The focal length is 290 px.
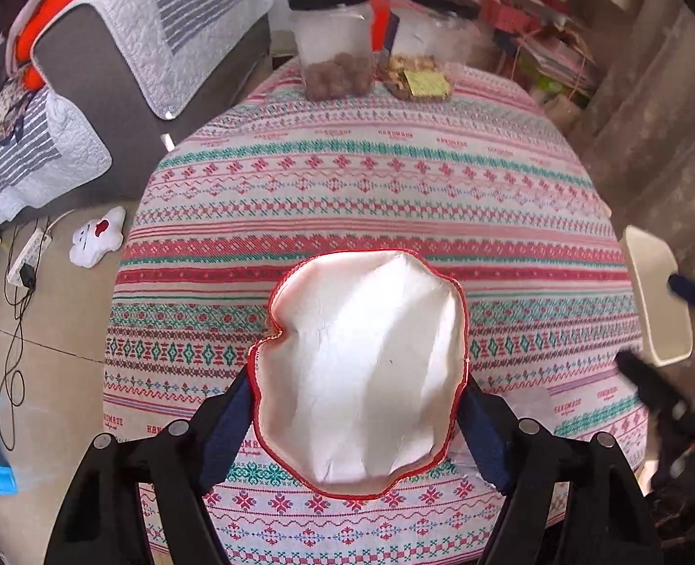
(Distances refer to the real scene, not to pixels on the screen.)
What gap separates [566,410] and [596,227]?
25.0 centimetres

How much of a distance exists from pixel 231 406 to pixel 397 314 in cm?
6.2

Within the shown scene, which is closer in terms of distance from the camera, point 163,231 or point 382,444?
point 382,444

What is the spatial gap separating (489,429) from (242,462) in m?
0.187

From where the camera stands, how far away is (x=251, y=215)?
25.8 cm

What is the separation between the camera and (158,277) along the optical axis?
0.229 metres

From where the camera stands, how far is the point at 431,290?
9.7cm

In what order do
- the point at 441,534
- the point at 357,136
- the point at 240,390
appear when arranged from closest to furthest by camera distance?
the point at 240,390
the point at 441,534
the point at 357,136

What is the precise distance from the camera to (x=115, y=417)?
0.587ft

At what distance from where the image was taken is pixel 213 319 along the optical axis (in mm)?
222

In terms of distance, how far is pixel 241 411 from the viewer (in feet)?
0.288

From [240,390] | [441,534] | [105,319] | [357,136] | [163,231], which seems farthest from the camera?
[105,319]

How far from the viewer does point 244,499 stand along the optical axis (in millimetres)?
168

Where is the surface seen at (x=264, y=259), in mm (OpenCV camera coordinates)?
(-70, -19, 240)

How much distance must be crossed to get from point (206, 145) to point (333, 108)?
6.43 inches

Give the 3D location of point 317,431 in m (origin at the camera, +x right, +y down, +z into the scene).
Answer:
(-0.010, 0.051, 0.092)

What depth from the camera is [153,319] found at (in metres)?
0.215

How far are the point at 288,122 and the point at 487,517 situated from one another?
462mm

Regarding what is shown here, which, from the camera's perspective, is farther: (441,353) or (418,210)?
(418,210)

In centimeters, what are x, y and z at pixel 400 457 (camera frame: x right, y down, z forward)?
(1.9, 6.2, 9.0)

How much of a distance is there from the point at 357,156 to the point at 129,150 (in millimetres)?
451

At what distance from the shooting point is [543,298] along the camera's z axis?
0.244m

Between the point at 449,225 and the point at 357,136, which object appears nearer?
the point at 449,225
